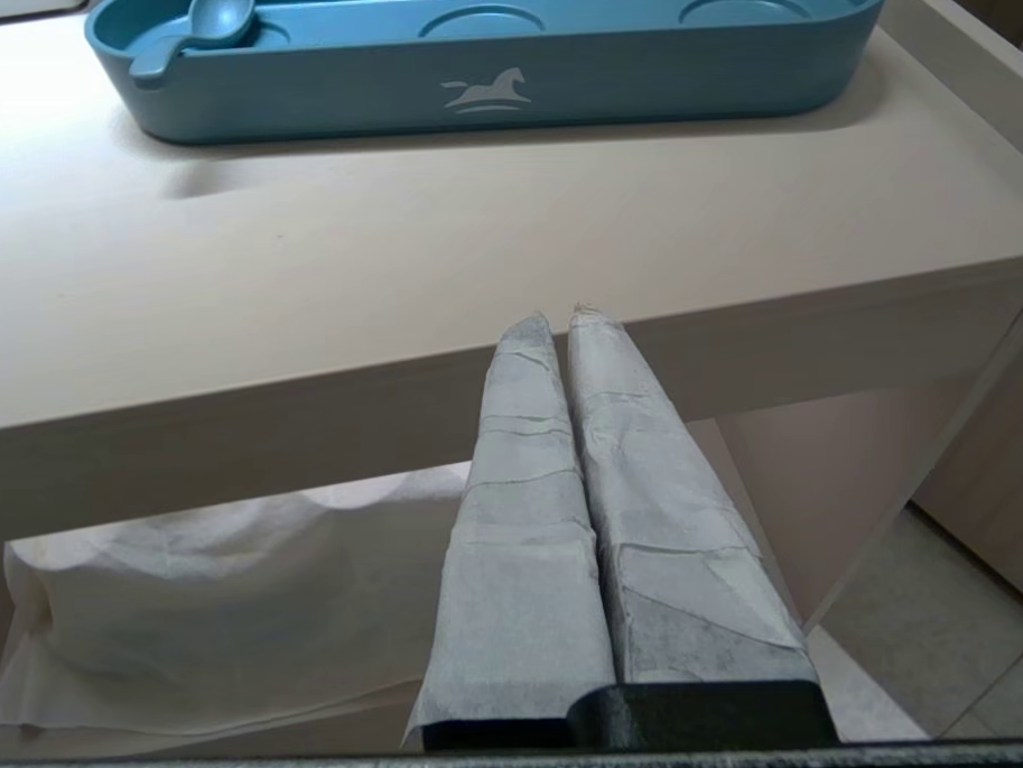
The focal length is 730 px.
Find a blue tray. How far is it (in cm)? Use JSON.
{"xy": [387, 48], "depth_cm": 33.8}
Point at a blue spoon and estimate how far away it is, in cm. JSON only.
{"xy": [222, 3], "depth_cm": 41.0}
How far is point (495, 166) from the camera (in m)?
0.358
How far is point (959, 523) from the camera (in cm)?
106.3
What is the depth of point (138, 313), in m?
0.306
